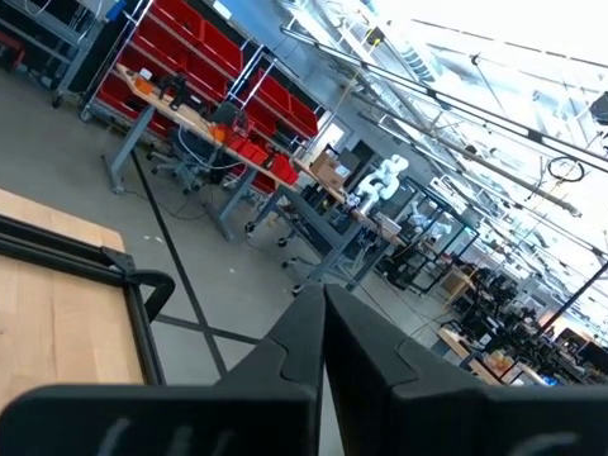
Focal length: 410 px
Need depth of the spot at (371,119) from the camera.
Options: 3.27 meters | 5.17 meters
5.17 meters
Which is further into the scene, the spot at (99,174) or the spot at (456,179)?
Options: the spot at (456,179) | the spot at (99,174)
the spot at (456,179)
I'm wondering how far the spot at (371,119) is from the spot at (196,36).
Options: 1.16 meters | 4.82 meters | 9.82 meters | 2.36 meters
2.36 meters
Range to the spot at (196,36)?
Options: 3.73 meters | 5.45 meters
3.73 meters
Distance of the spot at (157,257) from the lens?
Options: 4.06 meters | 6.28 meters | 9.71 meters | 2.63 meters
2.63 meters
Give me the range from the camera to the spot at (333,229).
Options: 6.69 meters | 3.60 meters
3.60 meters
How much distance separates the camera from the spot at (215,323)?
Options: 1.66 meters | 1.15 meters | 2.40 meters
2.40 meters
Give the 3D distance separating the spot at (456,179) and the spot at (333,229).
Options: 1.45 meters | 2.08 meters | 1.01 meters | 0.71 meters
2.08 meters
